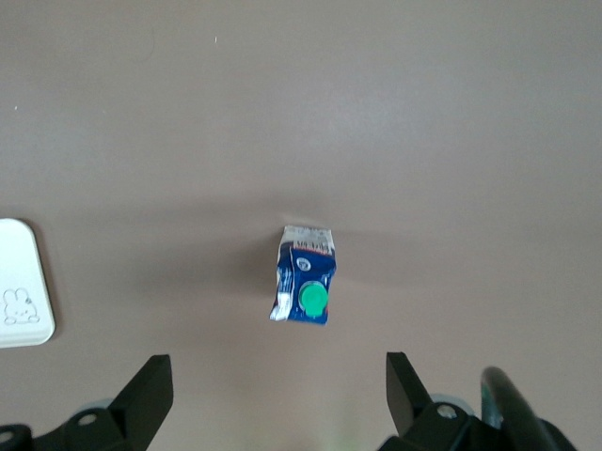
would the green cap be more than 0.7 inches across yes
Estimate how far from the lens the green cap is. approximately 15.8 inches
